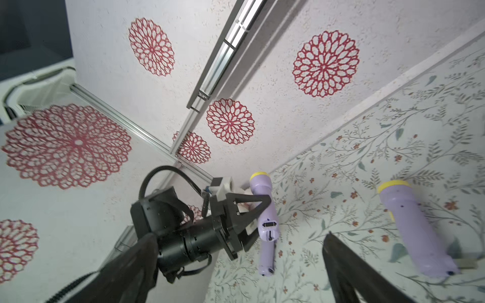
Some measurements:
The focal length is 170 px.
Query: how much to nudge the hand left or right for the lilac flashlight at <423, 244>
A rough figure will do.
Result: Probably 24 cm right.
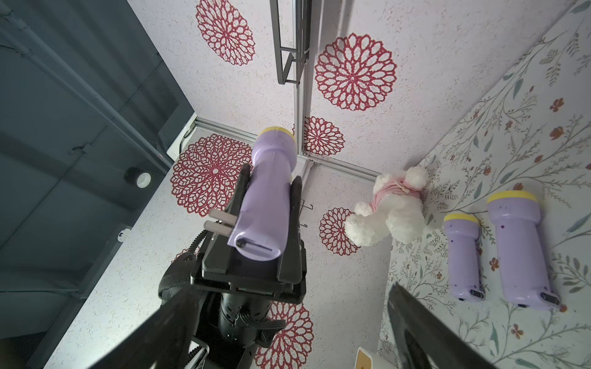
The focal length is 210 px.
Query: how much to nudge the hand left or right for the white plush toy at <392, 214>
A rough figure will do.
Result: Probably 22 cm right.
